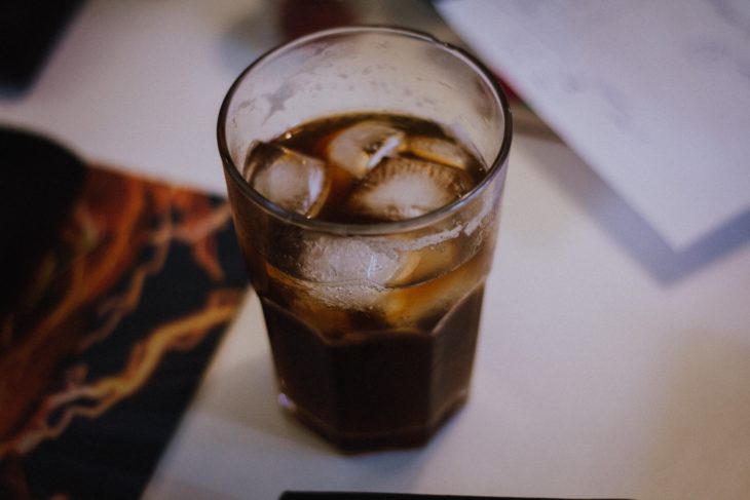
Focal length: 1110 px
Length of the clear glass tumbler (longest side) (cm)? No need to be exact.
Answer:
Somewhere around 13 centimeters.
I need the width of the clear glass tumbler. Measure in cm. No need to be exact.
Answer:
Roughly 8 centimeters.
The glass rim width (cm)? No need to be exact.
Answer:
It's about 8 centimeters across.
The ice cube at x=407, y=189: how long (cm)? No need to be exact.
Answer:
Around 4 centimeters, longest side.
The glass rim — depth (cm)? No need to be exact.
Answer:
The depth is 29 centimeters.
